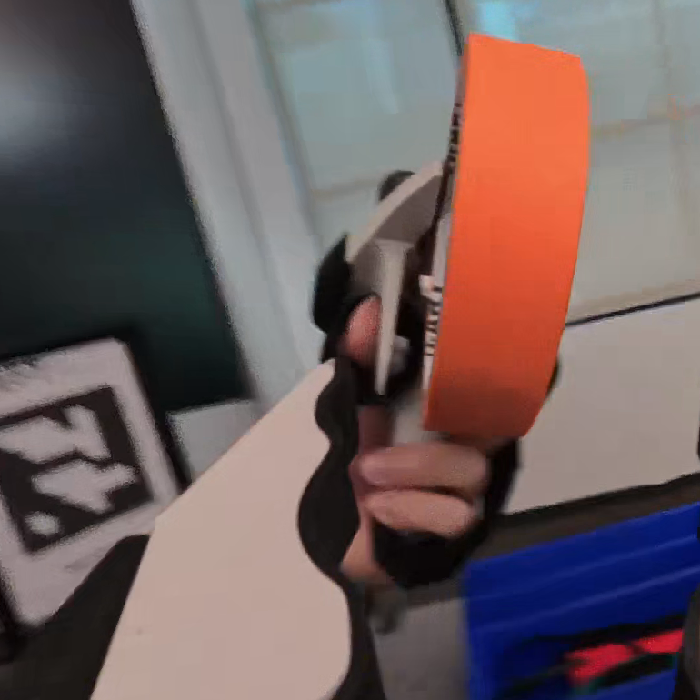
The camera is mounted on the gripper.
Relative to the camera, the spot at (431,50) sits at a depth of 2889 millimeters.
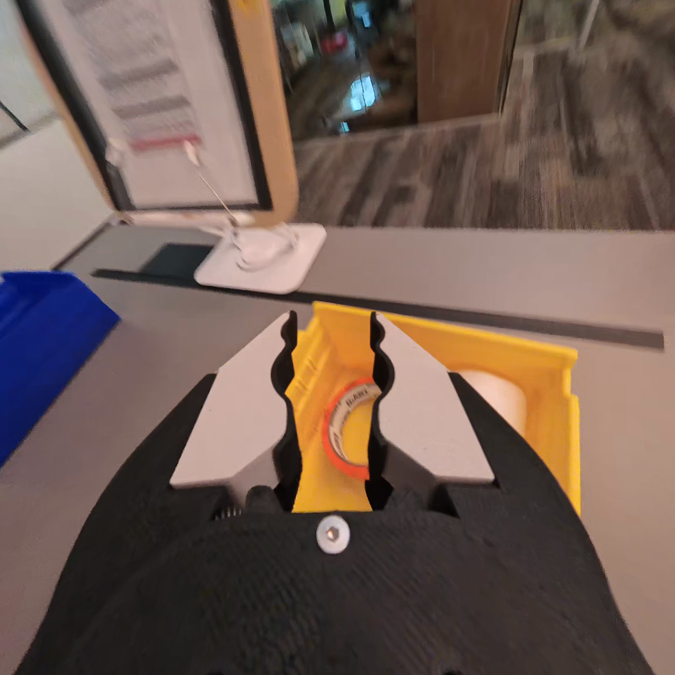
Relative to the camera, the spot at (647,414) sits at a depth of 251 millimeters.
